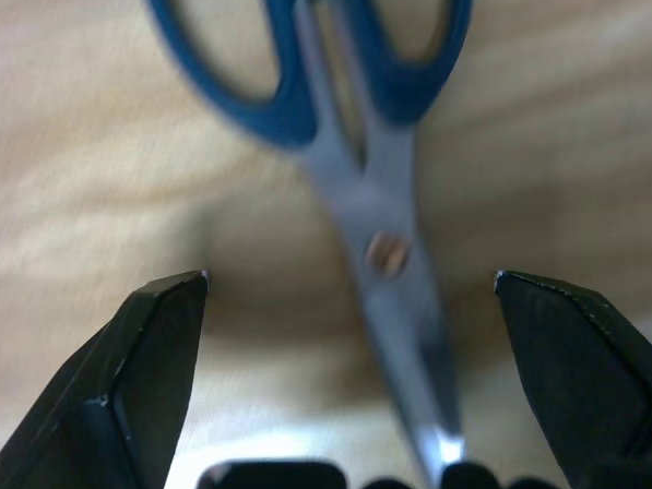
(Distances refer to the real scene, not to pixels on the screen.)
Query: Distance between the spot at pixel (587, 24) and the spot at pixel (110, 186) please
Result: 5.2 in.
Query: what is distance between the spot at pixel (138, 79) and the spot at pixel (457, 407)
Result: 4.6 in.
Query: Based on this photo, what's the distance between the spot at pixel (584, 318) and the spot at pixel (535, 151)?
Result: 2.1 in.
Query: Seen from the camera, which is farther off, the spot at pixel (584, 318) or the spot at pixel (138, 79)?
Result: The spot at pixel (138, 79).
